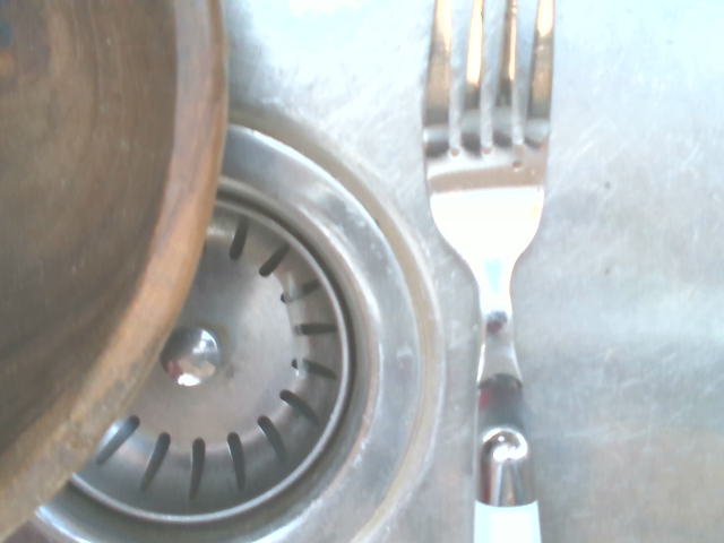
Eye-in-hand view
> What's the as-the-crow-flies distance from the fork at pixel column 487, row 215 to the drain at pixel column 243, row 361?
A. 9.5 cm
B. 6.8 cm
B. 6.8 cm
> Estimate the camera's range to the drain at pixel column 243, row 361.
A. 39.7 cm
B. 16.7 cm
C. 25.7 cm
B. 16.7 cm
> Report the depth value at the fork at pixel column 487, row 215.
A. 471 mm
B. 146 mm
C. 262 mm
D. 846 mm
B. 146 mm
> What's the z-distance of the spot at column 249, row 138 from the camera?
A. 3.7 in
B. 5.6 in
B. 5.6 in
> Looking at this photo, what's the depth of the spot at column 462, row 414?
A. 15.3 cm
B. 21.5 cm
A. 15.3 cm
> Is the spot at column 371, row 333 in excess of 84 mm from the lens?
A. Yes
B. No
A. Yes
